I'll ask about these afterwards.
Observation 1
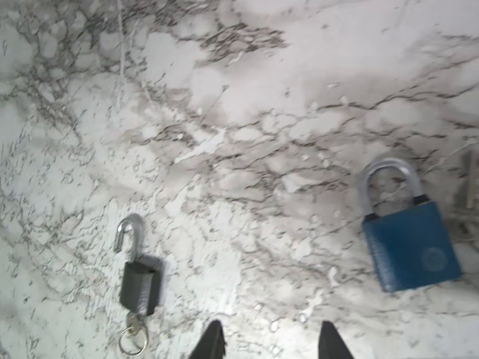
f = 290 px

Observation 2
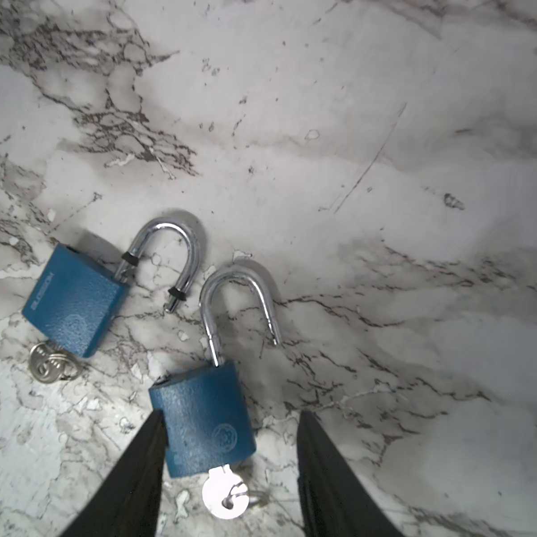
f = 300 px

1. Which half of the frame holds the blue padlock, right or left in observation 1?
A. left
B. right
B. right
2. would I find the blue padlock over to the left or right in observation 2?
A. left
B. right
A. left
